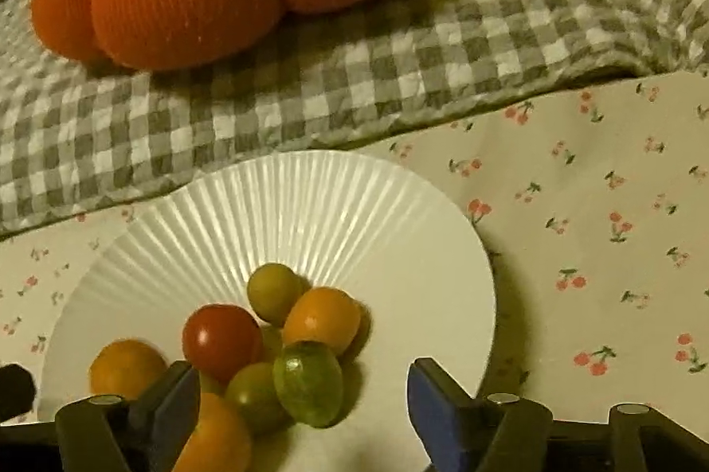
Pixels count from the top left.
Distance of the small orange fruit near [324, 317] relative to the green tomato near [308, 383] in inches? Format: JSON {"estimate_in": 1.3}
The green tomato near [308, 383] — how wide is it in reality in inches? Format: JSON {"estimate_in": 1.1}
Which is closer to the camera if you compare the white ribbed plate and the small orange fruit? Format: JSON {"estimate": "small orange fruit"}
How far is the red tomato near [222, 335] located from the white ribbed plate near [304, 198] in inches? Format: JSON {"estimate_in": 3.4}
